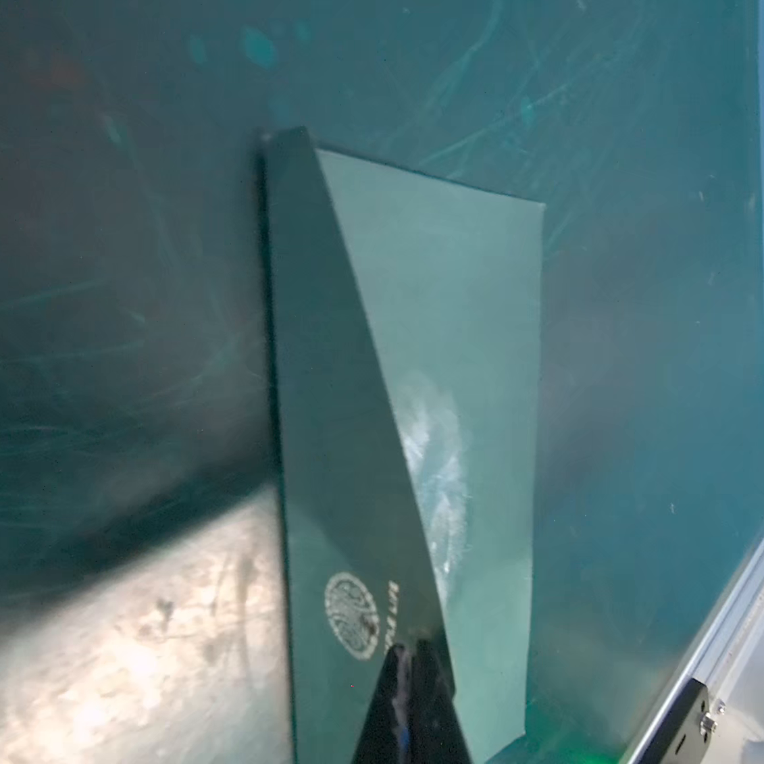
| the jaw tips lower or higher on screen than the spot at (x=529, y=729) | higher |
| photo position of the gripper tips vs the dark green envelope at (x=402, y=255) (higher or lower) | lower |
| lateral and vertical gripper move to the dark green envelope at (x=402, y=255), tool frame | 0.1 inches left; 2.2 inches up |
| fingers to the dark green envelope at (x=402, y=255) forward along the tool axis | 3.3 inches |
